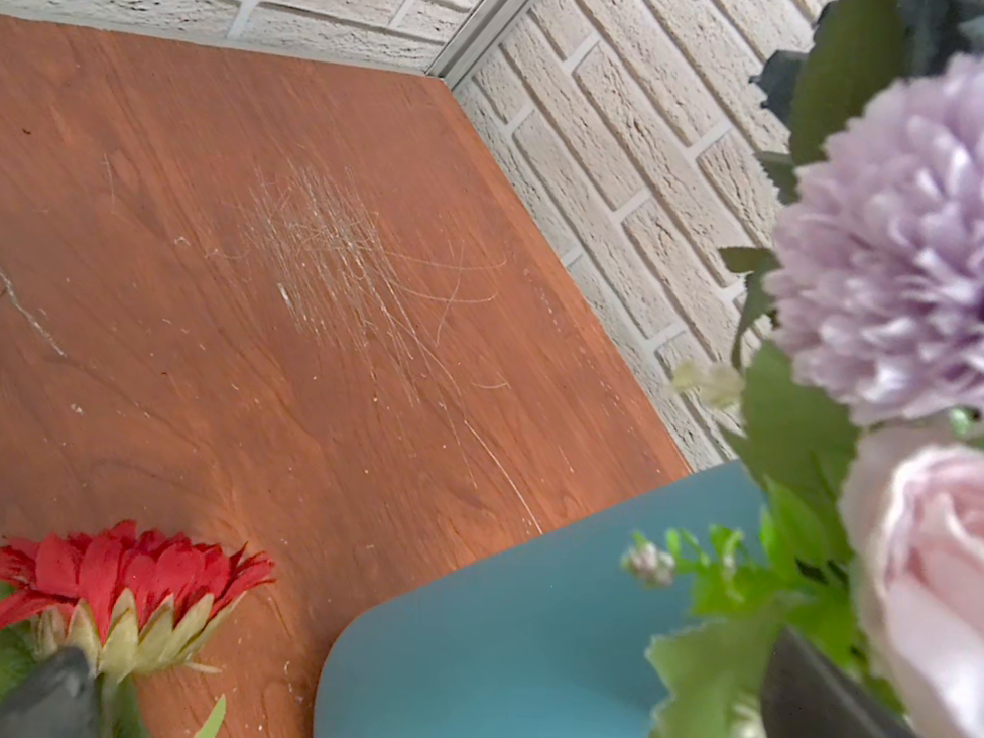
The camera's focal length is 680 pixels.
(1) From the viewpoint of someone looking back toward the camera, is the vase near (x=486, y=695) left of the red flower near (x=130, y=594)?
Solution: yes
(2) Is the red flower near (x=130, y=594) lost if only the right half of the frame is kept?
Solution: yes
